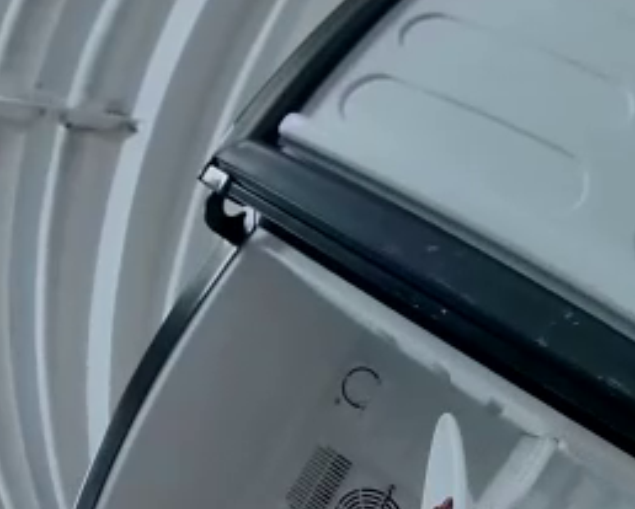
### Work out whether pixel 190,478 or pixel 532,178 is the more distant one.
pixel 190,478

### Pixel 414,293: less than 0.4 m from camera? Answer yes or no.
yes

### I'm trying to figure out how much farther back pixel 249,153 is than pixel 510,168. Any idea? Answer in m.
about 0.057 m

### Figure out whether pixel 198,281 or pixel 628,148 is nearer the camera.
pixel 628,148

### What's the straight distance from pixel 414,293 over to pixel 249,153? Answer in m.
about 0.125 m

